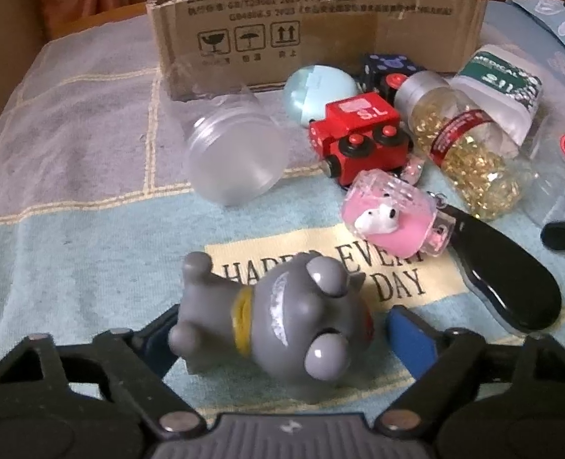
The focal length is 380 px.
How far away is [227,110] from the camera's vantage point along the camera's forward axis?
16.8 cm

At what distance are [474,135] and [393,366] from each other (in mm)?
120

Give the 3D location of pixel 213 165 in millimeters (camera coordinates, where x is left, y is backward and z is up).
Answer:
(33, -175, 30)

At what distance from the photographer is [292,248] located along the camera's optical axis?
18.2cm

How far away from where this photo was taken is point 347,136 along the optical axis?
19.1cm

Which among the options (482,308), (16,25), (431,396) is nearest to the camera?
(431,396)

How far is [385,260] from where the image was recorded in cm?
17.4

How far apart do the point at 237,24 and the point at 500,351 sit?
9.02 inches

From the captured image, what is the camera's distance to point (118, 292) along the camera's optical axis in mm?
168

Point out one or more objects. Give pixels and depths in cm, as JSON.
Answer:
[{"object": "blanket-covered bed", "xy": [58, 206], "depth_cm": 19.7}, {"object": "open cardboard box", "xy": [320, 29], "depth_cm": 23.0}, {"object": "grey cartoon figurine", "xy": [275, 327], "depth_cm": 11.8}]

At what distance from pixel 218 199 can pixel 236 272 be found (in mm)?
40

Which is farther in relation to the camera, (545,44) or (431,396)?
(545,44)

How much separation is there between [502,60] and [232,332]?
26.3 centimetres

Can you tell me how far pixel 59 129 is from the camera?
24.0 cm

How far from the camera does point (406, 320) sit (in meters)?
0.126

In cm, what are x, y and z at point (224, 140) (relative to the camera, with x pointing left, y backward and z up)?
(2.7, -16.9, 4.1)

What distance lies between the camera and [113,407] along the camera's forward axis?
6.2cm

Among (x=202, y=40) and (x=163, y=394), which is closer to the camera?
(x=163, y=394)
